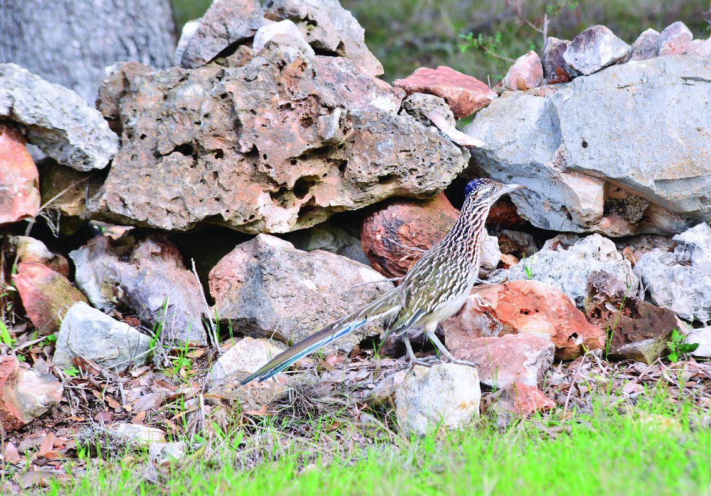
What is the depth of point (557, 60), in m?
12.336
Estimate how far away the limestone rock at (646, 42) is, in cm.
1213.3
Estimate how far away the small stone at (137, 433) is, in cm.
916.4
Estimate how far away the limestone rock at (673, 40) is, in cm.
1171.1
